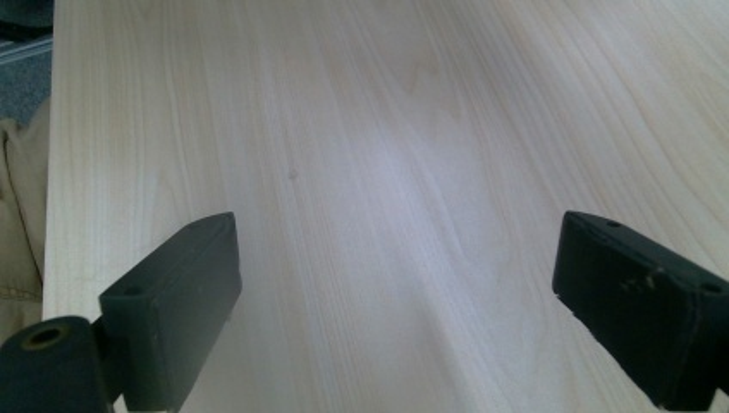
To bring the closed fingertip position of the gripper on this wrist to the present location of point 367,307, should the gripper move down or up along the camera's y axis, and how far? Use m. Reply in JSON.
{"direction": "down", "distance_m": 0.046}

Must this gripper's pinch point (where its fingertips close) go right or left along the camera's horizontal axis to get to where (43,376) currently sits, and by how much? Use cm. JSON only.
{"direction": "left", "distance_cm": 5.2}

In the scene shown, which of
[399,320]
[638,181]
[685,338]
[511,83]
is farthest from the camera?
[511,83]

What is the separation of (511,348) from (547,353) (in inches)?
0.69

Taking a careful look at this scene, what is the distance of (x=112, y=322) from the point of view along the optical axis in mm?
61

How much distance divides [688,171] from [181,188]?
29.8cm

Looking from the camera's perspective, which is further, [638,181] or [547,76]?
[547,76]

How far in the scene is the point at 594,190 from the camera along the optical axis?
0.699 ft

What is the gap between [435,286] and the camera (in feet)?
0.651

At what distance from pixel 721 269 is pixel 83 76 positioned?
410 mm

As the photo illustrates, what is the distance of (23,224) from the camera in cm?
29.5

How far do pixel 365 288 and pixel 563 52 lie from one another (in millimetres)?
204

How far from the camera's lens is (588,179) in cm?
21.5

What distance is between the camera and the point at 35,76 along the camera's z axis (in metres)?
1.147

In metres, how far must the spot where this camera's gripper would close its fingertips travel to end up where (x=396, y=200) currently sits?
0.105

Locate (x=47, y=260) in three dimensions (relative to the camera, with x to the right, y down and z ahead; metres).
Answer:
(-0.182, 0.031, 0.213)

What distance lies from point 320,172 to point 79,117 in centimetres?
17.1

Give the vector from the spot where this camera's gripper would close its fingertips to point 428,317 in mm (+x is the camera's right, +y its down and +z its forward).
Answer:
(25, 51, 80)

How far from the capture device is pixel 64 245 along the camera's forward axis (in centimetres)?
21.6

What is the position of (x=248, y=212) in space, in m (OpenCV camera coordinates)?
(-0.067, 0.004, 0.218)

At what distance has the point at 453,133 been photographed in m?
0.231

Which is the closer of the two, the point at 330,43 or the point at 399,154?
the point at 399,154

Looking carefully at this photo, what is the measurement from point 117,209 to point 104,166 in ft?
0.110

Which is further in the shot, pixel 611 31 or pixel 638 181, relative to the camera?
pixel 611 31

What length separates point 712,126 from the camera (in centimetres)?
22.4

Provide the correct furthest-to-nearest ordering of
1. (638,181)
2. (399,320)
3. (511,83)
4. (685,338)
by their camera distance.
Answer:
(511,83) > (638,181) > (399,320) > (685,338)

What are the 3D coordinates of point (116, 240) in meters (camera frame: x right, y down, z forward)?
(-0.144, 0.020, 0.216)
